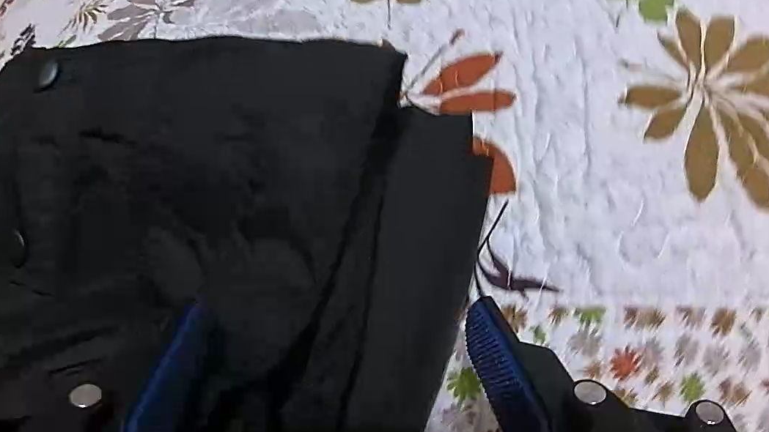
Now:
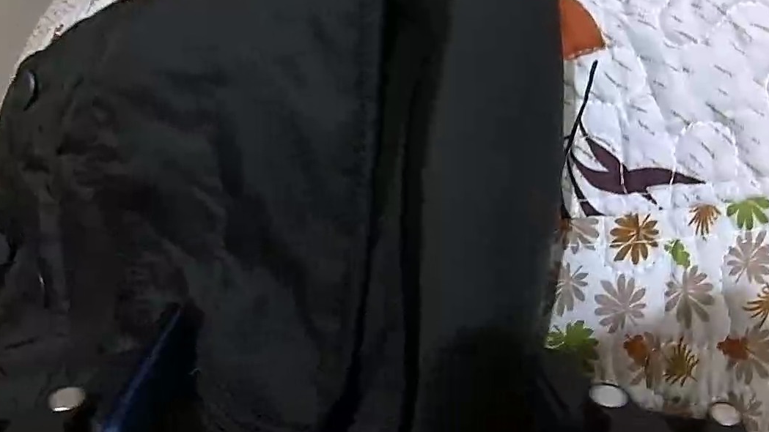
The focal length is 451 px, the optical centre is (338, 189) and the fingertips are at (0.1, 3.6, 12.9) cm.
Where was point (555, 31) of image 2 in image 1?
[484, 174]
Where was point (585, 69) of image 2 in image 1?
[498, 205]
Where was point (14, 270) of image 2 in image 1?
out of view
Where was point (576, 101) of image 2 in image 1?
[488, 225]
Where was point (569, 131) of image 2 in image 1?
[480, 245]
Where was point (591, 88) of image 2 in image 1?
[499, 218]
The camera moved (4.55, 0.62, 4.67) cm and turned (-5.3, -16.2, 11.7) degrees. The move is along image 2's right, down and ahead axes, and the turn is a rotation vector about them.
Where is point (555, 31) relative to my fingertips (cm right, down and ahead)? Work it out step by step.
Match in image 1: (484, 174)
Lens distortion: too large to triangulate
Estimated depth ≈ 11.3 cm
Right of the camera ≈ 6.2 cm
Down from the camera ≈ -4.5 cm
Offset = (right, down, depth) − fingertips = (6.2, -4.5, 11.3) − (0.1, 3.6, 12.9) = (6.1, -8.1, -1.6) cm
Would the fingertips close on that exact spot? no
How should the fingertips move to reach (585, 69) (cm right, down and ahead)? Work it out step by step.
Match in image 1: (498, 205)
Lens distortion: too large to triangulate
Estimated depth ≈ 11.3 cm
Right of the camera ≈ 7.1 cm
Down from the camera ≈ -3.5 cm
Offset = (right, down, depth) − fingertips = (7.1, -3.5, 11.3) − (0.1, 3.6, 12.9) = (7.0, -7.1, -1.6) cm
Would the fingertips close on that exact spot? no
